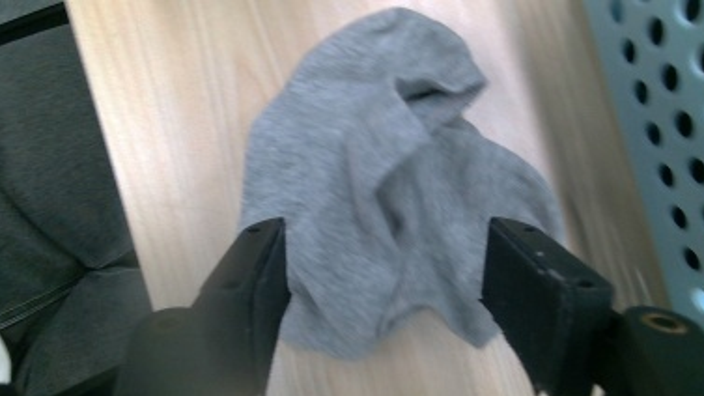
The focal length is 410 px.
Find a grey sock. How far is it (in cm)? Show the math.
Position in the image: (385, 180)
Edges: (300, 64), (456, 333)
Apparent size = sqrt((456 - 300)**2 + (333 - 64)**2) = 311 px
Physical size ~ 12.0 cm
Depth = focal length * physical size / apparent size = 410 * 12.0 / 311 = 15.8 cm
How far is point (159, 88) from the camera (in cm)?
18.3
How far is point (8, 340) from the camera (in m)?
0.279
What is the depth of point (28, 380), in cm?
28.1
